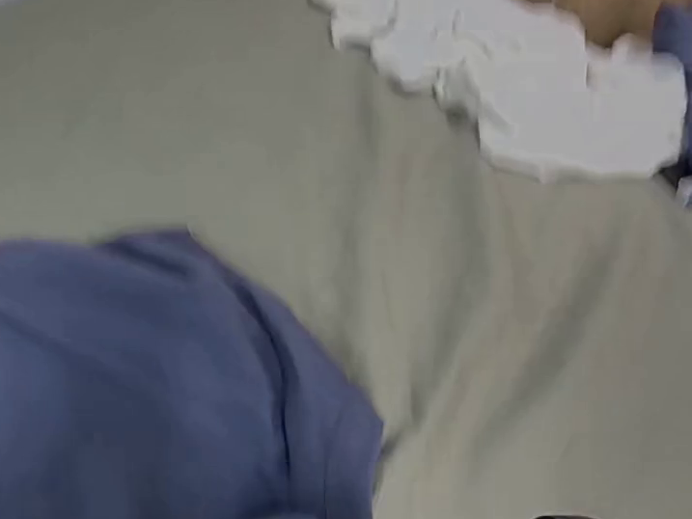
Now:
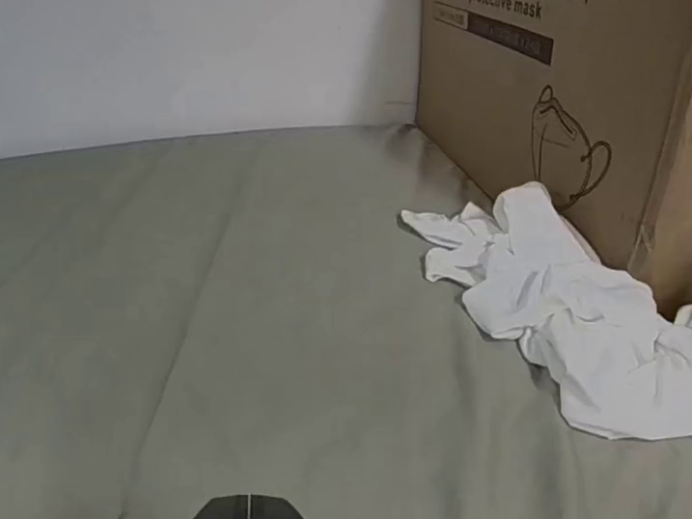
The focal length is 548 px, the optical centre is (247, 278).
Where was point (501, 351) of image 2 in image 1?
[415, 105]
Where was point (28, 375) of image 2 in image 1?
out of view
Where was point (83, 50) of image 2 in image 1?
out of view
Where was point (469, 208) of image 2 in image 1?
out of view
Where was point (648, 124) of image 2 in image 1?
out of view
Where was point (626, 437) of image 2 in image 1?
[562, 175]
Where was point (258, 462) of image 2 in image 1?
[139, 225]
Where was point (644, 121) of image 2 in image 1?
out of view
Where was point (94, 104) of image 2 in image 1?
out of view
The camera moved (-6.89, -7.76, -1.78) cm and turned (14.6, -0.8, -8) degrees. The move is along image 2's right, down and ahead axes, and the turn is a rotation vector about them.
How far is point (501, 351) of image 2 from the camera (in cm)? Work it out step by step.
Same point in image 1: (415, 105)
Lens distortion: too large to triangulate
Depth by eye ≈ 41.8 cm
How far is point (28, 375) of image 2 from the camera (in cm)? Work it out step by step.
Same point in image 1: out of view, so can't triangulate
Depth by eye ≈ 42.0 cm
